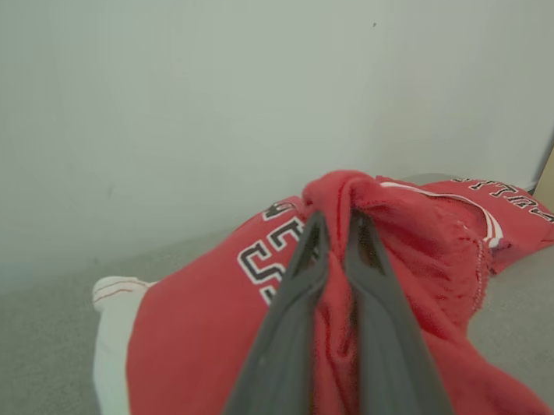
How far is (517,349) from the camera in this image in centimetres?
27.2

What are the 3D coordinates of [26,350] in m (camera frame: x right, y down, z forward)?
(-0.158, 0.092, 0.258)

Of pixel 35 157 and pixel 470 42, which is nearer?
pixel 35 157

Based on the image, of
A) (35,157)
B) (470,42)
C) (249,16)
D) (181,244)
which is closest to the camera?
(181,244)

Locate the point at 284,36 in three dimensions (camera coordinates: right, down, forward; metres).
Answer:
(0.012, -0.226, 0.501)

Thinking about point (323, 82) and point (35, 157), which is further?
point (323, 82)

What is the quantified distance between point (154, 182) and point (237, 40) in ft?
0.67

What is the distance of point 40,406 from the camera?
0.22 meters

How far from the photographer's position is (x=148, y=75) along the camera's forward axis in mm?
440

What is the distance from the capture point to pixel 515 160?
3.305 feet

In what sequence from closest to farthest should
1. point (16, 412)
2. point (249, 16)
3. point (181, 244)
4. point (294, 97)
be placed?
point (16, 412) < point (181, 244) < point (249, 16) < point (294, 97)

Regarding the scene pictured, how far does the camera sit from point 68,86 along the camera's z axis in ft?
1.33

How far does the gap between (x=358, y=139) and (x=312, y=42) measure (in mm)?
194

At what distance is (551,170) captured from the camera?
3.360 feet

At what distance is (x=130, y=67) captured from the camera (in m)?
0.43

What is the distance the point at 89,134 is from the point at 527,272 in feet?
1.61

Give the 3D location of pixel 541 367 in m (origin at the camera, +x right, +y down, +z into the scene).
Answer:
(0.205, 0.125, 0.260)

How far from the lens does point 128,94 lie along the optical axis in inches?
17.21

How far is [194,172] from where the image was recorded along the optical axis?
52.0 cm

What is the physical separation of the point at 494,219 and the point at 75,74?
46.5 cm

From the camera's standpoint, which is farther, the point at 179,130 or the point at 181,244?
the point at 179,130

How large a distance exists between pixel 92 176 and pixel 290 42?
29.7cm

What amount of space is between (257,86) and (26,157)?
0.891 ft
